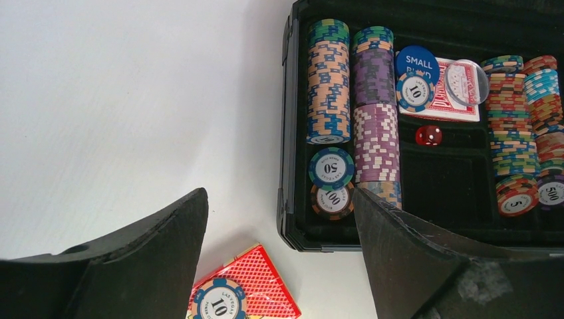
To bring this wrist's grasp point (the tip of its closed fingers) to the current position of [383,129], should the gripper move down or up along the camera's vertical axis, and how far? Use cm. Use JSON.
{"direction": "up", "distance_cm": 4.4}

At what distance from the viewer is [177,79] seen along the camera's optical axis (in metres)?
0.263

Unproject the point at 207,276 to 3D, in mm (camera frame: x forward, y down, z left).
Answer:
(221, 90, 59)

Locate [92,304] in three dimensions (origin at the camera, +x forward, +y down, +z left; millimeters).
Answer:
(61, 31, 41)

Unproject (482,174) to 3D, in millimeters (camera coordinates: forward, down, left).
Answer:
(284, 14, -200)

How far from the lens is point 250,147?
0.867ft

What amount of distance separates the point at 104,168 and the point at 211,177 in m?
0.087

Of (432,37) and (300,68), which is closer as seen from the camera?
(300,68)

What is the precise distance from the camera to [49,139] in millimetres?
233

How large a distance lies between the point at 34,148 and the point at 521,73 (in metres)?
0.469

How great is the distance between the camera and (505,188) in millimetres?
274

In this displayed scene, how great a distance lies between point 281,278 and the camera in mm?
247

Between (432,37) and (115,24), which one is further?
(432,37)

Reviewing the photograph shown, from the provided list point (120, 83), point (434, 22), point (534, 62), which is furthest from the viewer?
point (534, 62)

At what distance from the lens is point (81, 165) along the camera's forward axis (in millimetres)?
234

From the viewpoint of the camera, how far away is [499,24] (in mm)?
283

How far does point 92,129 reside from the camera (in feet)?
0.790

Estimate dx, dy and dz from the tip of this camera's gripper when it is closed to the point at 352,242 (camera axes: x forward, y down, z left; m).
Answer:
(0.069, 0.045, -0.054)

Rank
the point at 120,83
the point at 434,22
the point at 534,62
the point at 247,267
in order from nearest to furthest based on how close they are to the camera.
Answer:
the point at 247,267 < the point at 120,83 < the point at 434,22 < the point at 534,62

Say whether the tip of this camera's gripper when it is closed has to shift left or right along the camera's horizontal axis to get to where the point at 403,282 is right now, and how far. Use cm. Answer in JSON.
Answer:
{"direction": "right", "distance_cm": 3.9}

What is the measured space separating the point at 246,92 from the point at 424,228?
0.715 ft

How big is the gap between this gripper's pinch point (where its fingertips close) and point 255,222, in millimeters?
112

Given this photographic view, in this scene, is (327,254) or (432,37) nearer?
(327,254)

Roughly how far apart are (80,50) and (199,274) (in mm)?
222

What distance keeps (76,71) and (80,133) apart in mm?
57

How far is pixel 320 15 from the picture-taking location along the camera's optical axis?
0.253m

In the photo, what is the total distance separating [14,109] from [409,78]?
1.132 ft
